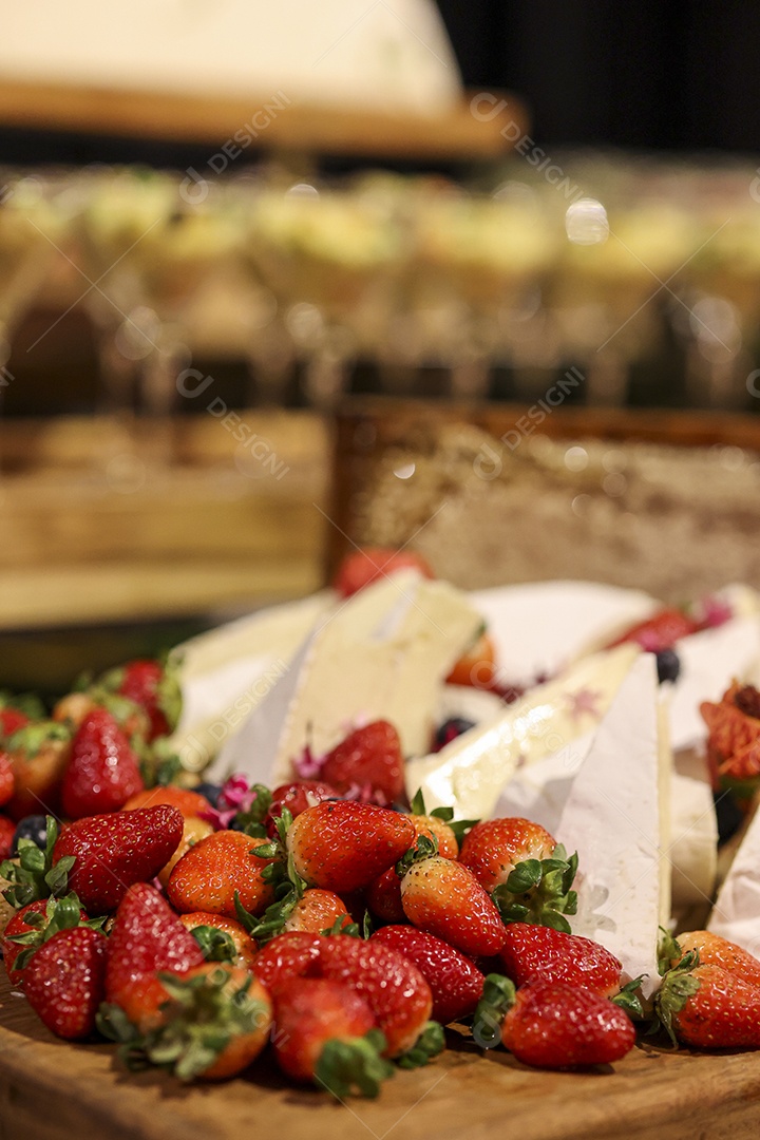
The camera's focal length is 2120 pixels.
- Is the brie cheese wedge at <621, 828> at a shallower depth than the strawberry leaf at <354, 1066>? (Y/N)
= N.
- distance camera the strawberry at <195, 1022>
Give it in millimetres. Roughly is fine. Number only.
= 491
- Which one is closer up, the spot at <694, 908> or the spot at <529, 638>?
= spot at <694, 908>
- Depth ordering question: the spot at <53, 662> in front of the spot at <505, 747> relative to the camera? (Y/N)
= N.
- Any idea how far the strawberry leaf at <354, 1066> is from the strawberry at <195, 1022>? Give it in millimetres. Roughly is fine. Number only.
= 38
